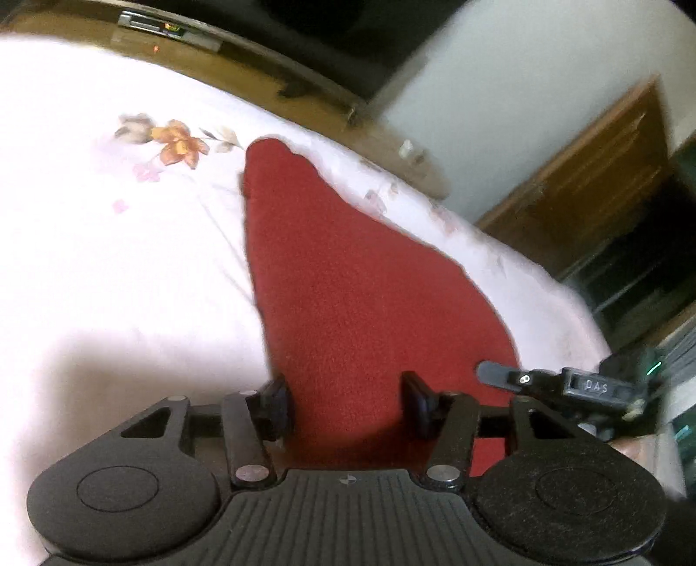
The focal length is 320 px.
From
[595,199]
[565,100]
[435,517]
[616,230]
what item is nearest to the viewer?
[435,517]

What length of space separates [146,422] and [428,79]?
1187mm

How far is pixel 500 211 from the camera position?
1.37m

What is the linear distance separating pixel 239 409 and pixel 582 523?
9.3 centimetres

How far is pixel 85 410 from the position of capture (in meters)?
0.09

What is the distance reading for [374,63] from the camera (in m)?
0.62

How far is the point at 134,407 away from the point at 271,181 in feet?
0.53

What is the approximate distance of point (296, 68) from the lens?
60.4 cm

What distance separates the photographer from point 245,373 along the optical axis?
151 millimetres

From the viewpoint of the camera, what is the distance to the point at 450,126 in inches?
42.66

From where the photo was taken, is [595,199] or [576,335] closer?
[576,335]

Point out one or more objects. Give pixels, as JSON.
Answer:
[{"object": "red cloth", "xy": [348, 283]}]

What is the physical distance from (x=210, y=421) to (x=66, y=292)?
0.09m

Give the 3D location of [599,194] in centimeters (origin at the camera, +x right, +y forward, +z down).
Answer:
(135.4, 127.0, -56.3)

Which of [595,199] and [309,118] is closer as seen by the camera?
[309,118]

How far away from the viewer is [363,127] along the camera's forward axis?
2.669 feet

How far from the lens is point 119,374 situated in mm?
110

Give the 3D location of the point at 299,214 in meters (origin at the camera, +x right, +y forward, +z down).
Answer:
(-0.026, 0.193, -0.052)
